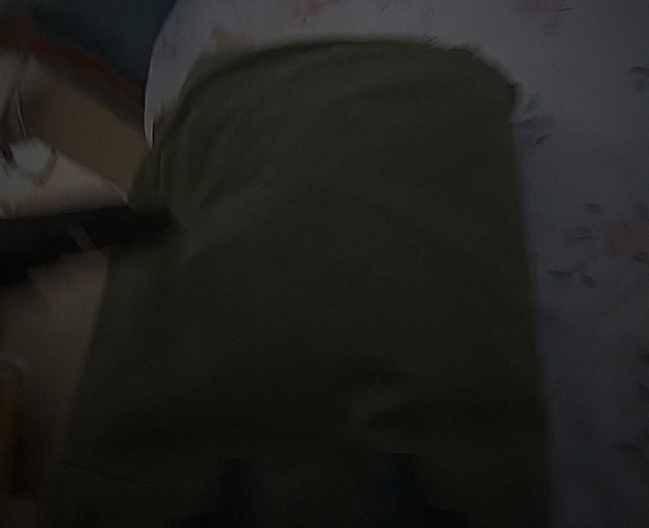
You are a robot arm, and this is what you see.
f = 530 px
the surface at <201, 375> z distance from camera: 15.2 cm
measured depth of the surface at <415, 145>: 16.8 cm
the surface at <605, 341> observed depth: 16.1 cm
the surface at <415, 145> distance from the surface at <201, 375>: 9.8 cm
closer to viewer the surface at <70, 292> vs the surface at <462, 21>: The surface at <462, 21>
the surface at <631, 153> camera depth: 18.7 cm
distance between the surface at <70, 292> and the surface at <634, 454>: 168.5 cm
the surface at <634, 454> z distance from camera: 13.8 cm
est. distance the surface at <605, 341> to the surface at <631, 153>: 8.2 cm
